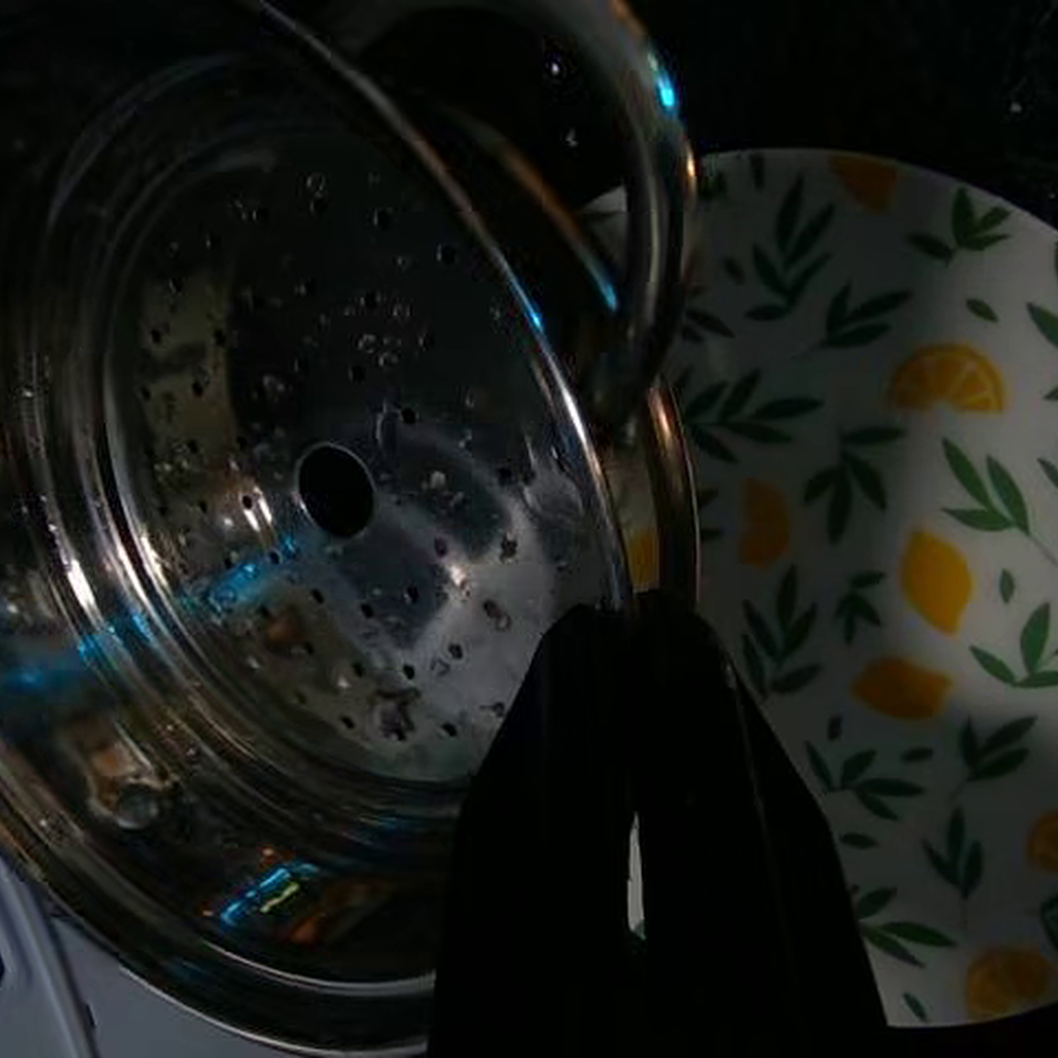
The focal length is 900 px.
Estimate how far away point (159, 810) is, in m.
0.199
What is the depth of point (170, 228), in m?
0.176
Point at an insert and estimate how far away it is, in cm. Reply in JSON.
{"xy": [258, 505], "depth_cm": 20.0}
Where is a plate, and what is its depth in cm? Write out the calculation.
Position in the image: (984, 596)
Opposite edges: (921, 171), (1048, 1004)
Apparent size = √((1048 − 921)² + (1004 − 171)²) = 843 px
True size ≈ 15.1 cm
Distance from the camera = focal length × true size ÷ apparent size = 900 × 15.1 ÷ 843 = 16.1 cm
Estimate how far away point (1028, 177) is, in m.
0.151
